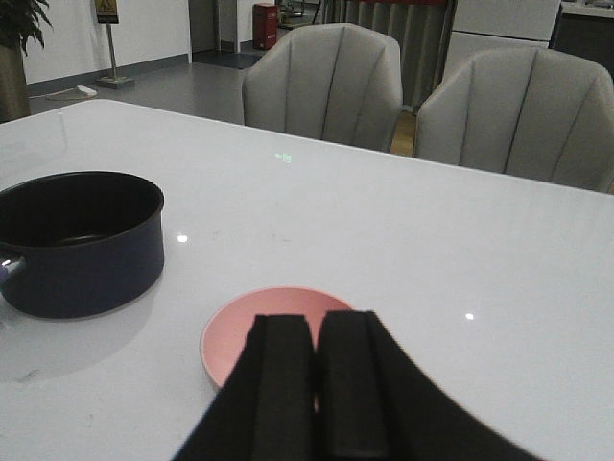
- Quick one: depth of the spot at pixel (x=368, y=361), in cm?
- 9.5cm.
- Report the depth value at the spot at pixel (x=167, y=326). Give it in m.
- 0.456m.
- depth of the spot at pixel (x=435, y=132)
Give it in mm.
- 1221mm.
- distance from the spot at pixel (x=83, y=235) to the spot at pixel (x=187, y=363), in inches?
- 10.0in.
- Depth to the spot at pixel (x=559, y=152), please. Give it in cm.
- 117.7cm.
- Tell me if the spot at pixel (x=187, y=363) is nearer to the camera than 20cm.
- Nope.
